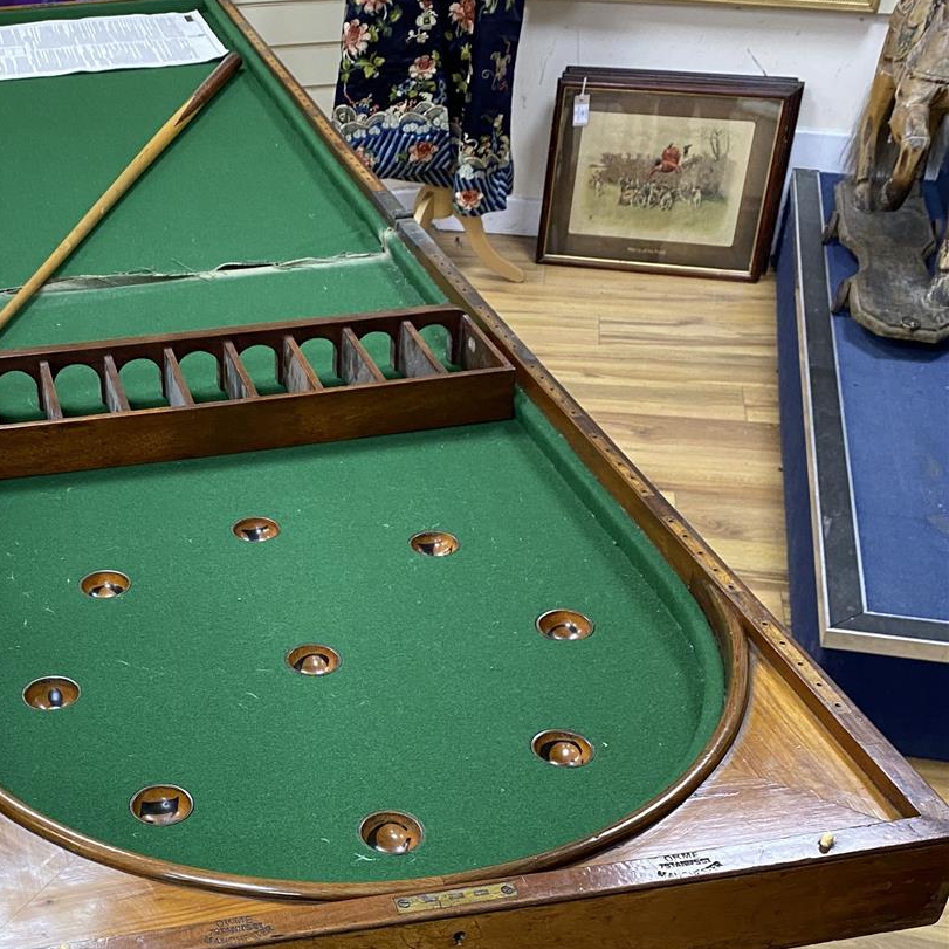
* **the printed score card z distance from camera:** 3.52 m
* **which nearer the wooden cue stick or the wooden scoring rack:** The wooden scoring rack
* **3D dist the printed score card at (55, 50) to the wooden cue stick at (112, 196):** 0.68 m
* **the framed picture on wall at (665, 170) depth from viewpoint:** 4.46 m
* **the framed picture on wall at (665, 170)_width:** 0.50 m
